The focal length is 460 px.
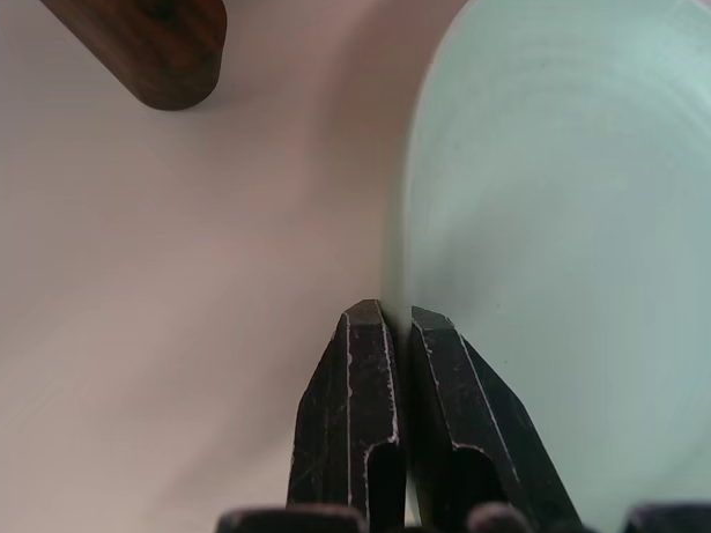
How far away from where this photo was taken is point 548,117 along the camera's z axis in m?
0.131

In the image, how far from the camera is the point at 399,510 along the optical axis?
6.1cm

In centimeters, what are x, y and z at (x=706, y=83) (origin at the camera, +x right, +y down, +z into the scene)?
(12.0, -6.3, 15.4)

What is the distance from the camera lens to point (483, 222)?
0.379 ft

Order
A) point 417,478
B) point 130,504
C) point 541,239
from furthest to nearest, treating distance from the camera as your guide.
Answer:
point 541,239 → point 130,504 → point 417,478

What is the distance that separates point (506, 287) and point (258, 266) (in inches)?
2.48

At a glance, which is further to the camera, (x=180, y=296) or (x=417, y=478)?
(x=180, y=296)

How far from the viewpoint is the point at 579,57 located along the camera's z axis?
13.4cm

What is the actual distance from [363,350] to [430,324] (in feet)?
0.048

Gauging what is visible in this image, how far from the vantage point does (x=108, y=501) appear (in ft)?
0.301

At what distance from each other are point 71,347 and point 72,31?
0.068 meters

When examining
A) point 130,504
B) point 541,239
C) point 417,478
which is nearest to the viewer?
point 417,478

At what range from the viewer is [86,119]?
9.9 centimetres

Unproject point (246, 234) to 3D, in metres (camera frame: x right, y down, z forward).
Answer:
(-0.026, -0.008, 0.108)

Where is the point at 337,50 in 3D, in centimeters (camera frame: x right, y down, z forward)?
(-0.5, -5.6, 11.8)

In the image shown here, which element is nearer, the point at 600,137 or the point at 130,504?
the point at 130,504

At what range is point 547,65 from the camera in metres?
0.129

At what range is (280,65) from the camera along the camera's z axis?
0.114 meters

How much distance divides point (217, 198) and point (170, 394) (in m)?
0.046

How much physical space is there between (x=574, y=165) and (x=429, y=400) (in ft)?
0.331

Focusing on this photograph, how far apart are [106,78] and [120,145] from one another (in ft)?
0.050

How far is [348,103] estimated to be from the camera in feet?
0.385

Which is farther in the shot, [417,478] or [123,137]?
[123,137]
